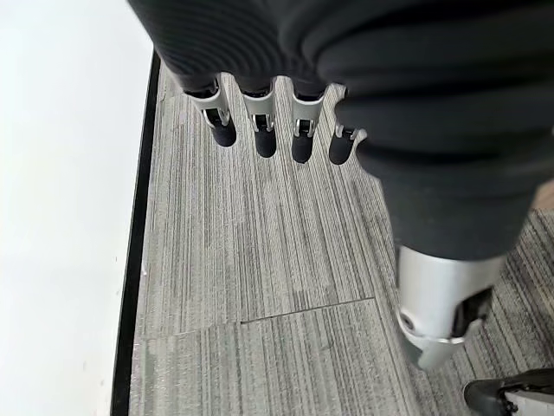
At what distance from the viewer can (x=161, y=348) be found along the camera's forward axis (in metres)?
0.64

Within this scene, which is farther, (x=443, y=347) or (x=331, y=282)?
(x=331, y=282)

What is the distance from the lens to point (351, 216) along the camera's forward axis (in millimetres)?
570

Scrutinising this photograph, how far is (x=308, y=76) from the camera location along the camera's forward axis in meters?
0.08

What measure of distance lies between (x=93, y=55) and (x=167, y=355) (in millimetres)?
950

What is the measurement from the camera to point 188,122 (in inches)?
36.55

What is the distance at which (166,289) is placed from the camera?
2.297 ft

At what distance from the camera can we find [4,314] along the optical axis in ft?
1.63

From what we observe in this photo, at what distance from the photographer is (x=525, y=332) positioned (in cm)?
39.7

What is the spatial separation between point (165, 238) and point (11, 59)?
558 mm

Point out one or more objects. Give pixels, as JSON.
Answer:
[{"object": "white wall panel", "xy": [61, 198]}]

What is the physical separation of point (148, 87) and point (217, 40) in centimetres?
124.3

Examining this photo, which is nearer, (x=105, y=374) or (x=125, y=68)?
(x=105, y=374)

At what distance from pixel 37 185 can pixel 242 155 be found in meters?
0.48

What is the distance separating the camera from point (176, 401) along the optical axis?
0.58 meters

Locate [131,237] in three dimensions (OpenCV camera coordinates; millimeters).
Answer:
(-441, 41, 792)

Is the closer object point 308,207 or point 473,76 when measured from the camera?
point 473,76

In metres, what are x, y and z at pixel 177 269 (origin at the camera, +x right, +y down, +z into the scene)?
(-0.276, 0.123, 0.710)
